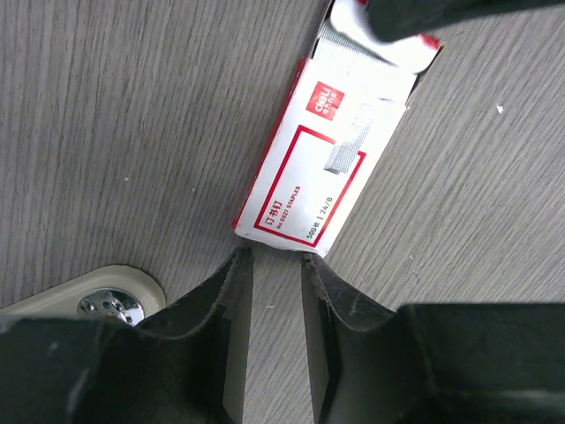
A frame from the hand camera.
Query: What's the along-axis gap between the gripper tips and the red-and-white printed box seen at 334,128?
Result: 1.6 centimetres
Query: Checking alignment with the red-and-white printed box seen at 334,128: does the arm go left or right?
Options: left | right
Result: right
